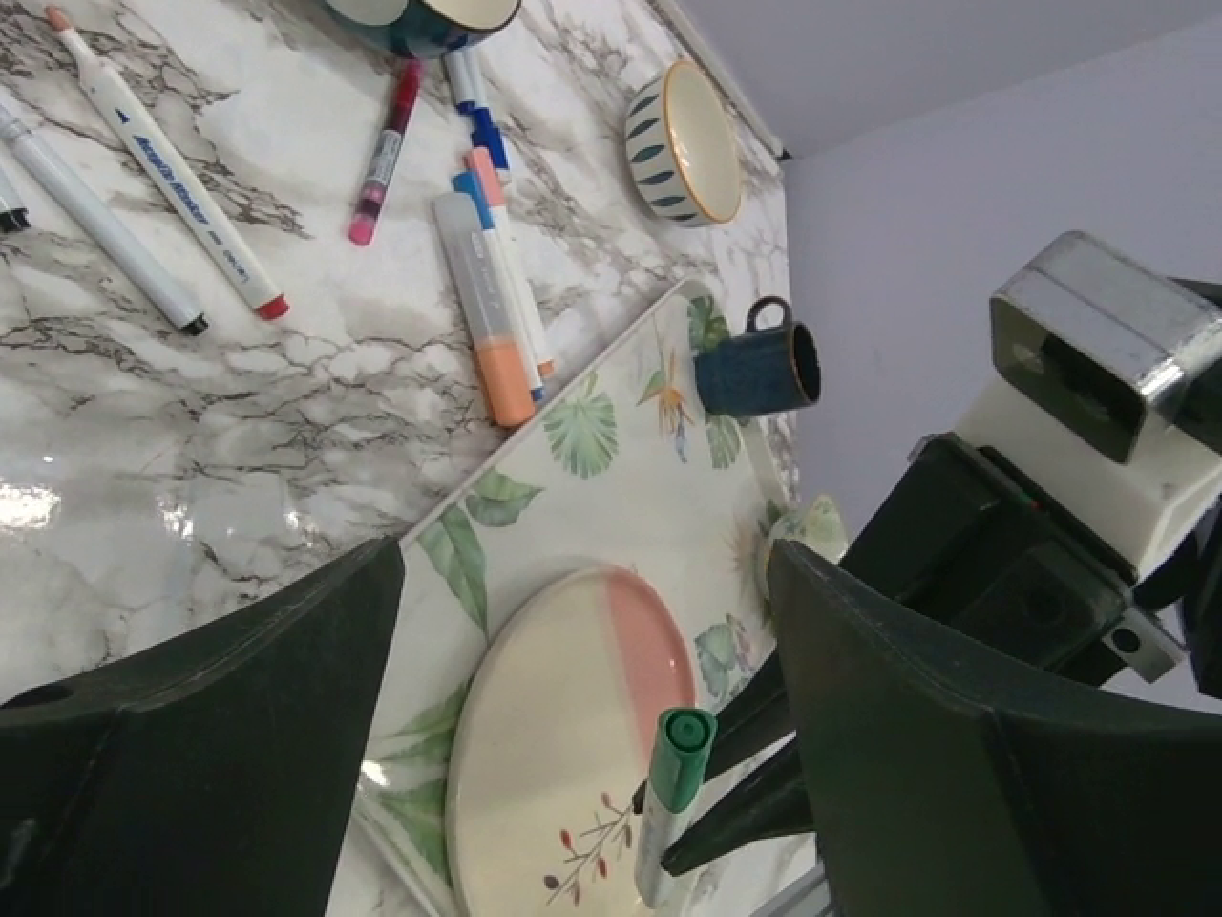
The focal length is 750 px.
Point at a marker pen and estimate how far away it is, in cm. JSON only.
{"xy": [499, 362], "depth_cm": 37.5}
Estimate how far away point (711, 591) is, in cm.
55.3
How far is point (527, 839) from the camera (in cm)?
35.7
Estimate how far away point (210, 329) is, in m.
0.27
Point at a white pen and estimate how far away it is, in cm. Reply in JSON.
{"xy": [111, 96], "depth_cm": 24.4}
